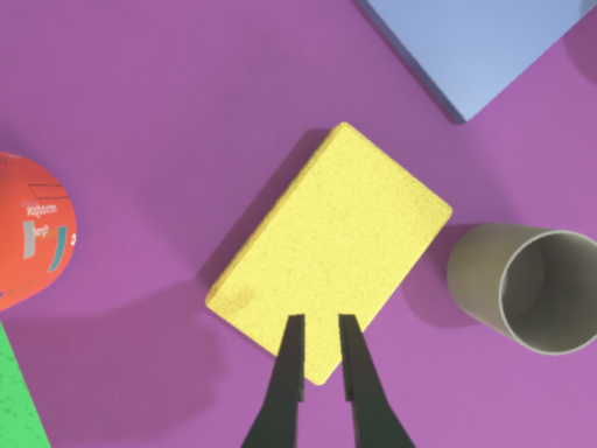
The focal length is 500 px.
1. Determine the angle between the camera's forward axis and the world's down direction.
around 7°
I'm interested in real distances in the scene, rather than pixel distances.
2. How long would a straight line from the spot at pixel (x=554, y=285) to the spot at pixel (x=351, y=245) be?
around 10.5 centimetres
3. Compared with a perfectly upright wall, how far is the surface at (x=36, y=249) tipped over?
around 0°
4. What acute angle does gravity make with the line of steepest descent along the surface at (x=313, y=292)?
around 90°
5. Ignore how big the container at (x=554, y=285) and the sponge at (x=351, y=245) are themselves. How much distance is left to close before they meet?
around 1.9 centimetres
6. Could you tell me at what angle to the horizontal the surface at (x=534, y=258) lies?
around 1°
